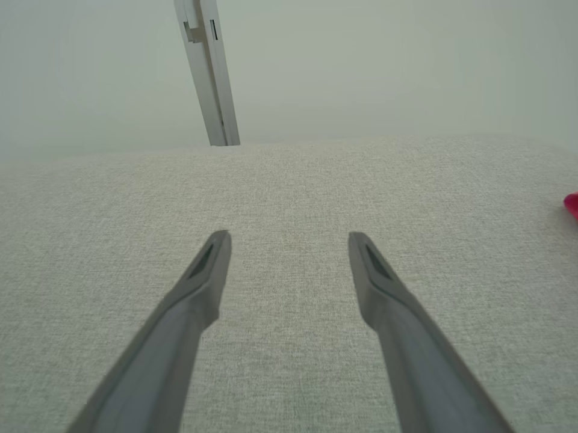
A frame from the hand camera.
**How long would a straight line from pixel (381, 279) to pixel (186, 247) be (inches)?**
About 7.4 in.

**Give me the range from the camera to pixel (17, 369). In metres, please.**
0.169 m, roughly.

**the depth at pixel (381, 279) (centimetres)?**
Roughly 8.3 cm.

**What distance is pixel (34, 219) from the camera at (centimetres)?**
It's 28.7 cm away.

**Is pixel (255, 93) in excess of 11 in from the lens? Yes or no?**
yes

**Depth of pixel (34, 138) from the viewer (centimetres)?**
It's about 70.1 cm away.

